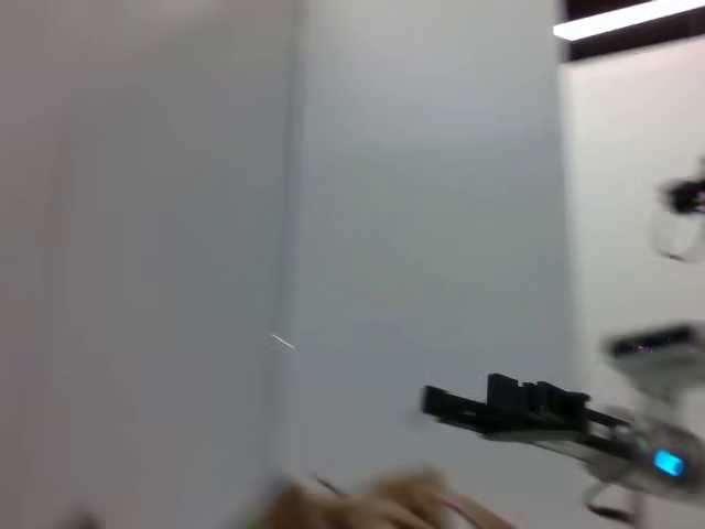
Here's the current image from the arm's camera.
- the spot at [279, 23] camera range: 1.059 m.
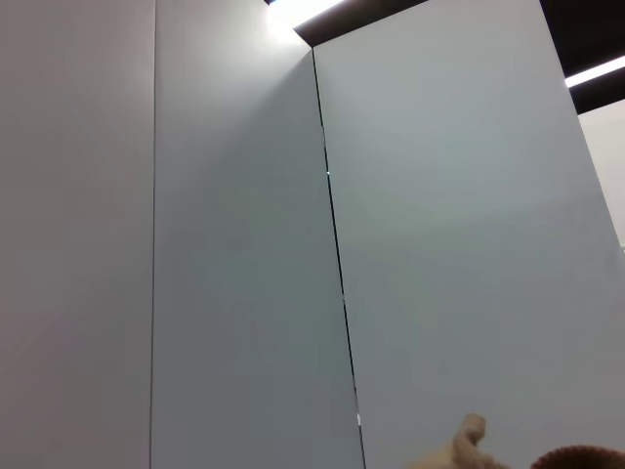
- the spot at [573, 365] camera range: 0.834 m.
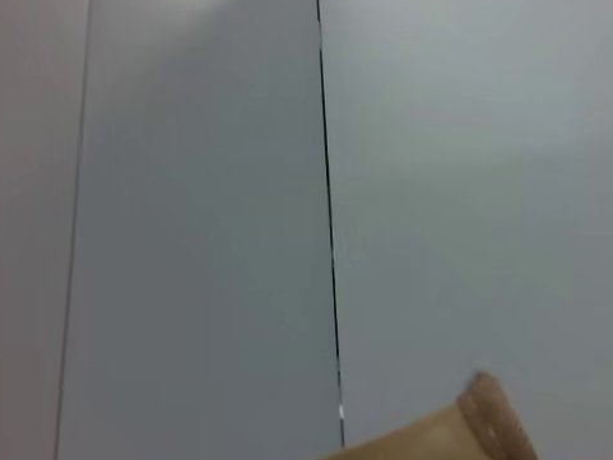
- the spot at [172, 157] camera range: 0.745 m.
